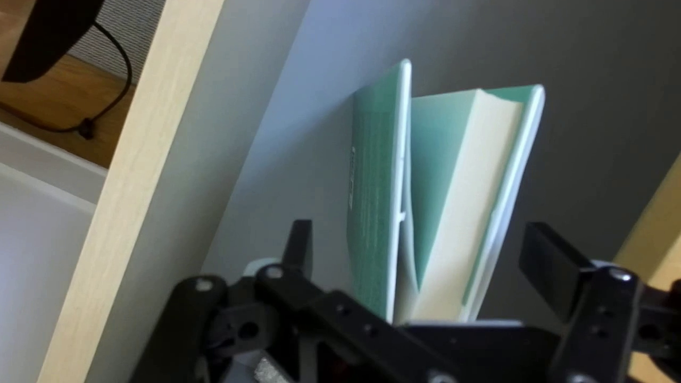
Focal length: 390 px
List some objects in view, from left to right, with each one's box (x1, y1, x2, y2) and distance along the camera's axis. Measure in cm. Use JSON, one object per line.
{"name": "black cable", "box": [19, 21, 132, 139], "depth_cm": 93.6}
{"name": "green hardcover book", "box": [347, 61, 544, 323], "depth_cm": 17.3}

